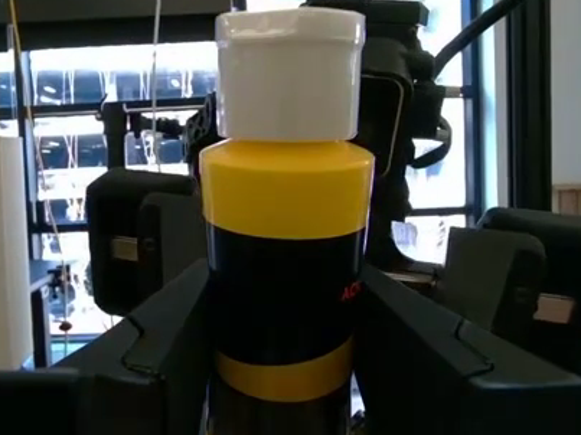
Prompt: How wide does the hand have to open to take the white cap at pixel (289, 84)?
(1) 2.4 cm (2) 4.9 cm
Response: 1

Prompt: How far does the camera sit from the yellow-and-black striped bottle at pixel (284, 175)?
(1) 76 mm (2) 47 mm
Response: 1

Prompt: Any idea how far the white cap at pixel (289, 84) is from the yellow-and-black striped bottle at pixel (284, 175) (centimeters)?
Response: 1.5 cm

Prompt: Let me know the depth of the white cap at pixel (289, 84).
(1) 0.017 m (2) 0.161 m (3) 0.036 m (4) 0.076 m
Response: 4

